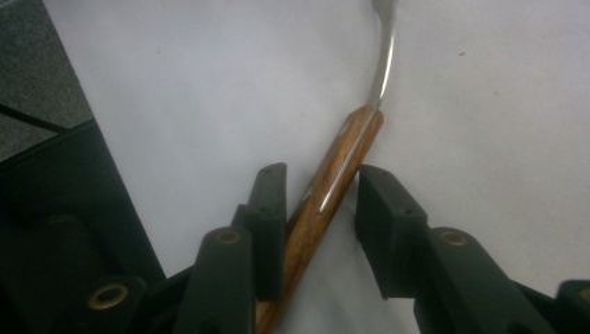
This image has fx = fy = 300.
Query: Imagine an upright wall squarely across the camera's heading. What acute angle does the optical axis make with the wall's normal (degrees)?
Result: 79
